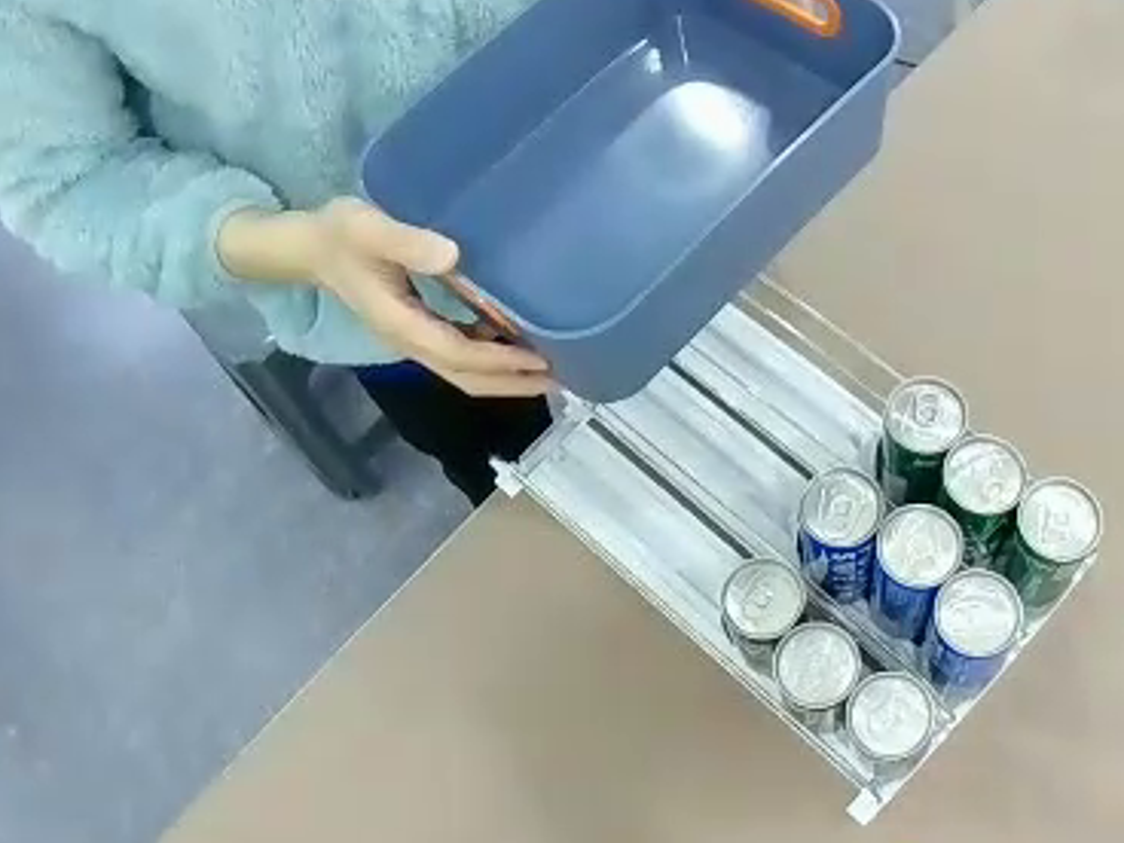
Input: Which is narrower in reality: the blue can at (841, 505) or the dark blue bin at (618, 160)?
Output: blue can
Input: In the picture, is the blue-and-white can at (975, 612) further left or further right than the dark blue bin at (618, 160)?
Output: right
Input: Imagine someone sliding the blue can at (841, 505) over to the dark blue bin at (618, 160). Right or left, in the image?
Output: left
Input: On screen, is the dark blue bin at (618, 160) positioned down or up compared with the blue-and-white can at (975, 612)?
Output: up
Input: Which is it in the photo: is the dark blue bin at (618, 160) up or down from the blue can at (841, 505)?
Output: up
